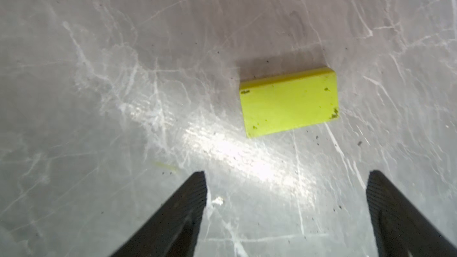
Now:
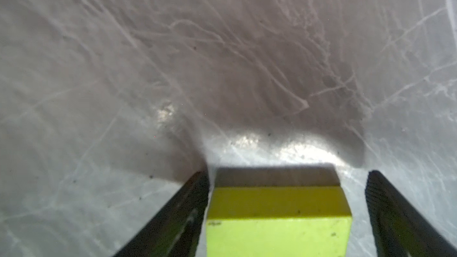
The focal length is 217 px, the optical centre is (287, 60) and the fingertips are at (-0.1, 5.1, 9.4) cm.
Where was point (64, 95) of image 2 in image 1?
out of view
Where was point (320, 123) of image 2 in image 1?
[376, 48]
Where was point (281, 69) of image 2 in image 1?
[363, 7]
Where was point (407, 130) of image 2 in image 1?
[422, 67]
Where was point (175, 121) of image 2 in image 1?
[295, 25]
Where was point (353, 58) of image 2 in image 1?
[401, 11]
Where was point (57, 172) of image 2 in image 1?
[210, 42]
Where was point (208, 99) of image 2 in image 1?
[318, 15]
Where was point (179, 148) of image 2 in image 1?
[292, 44]
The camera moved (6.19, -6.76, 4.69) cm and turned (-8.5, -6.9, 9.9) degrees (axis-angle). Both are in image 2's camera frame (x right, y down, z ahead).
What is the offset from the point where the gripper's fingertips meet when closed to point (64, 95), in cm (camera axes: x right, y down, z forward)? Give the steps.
Same point in image 1: out of view, so can't triangulate
Depth by eye: about 8.2 cm
Right of the camera = (x - centre x) * depth / focal length = (64 - 287) * 8.2 / 217 = -8.4 cm
Down from the camera = (y - centre y) * depth / focal length = (95 - 60) * 8.2 / 217 = 1.3 cm
Offset = (right, down, depth) - fingertips = (-8.4, 1.3, 8.2) - (-0.1, 5.1, 9.4) = (-8.3, -3.8, -1.2) cm
Would the fingertips close on that exact spot? no
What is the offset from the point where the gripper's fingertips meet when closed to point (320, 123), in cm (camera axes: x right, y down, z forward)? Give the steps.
Same point in image 1: (376, 48)
Lens distortion: small
Corrected for the turn = (376, 48) rotated by (8.5, 6.9, -9.9) degrees = (404, -5)
Shift in y = -5 - 123 = -128 px
Pixels from centre = -5 - 60 = -65 px
Depth = (focal length * move down - pixels from centre * move ahead) / shift = (217 * (-6.76) - (-65) * 4.69) / (-128) = (-1466.92 - (-304.85)) / (-128) = -1162.07 / (-128) = 9.1 cm
Right of the camera: about 1.4 cm
Down from the camera: about 2.4 cm
Offset = (right, down, depth) - fingertips = (1.4, 2.4, 9.1) - (-0.1, 5.1, 9.4) = (1.5, -2.7, -0.3) cm
Would the fingertips close on that exact spot? no
